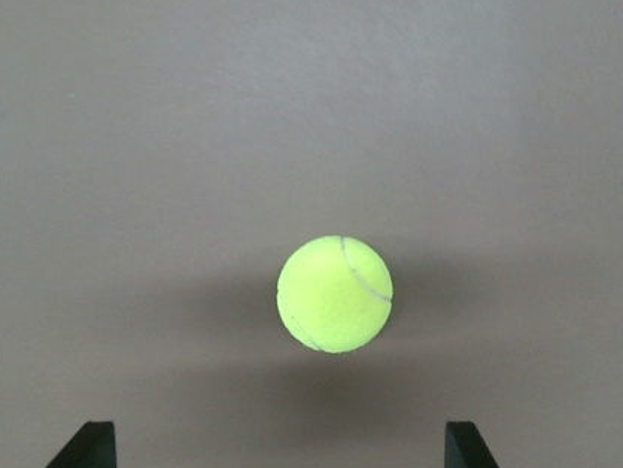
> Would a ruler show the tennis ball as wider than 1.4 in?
yes
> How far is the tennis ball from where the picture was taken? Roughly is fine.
13 in
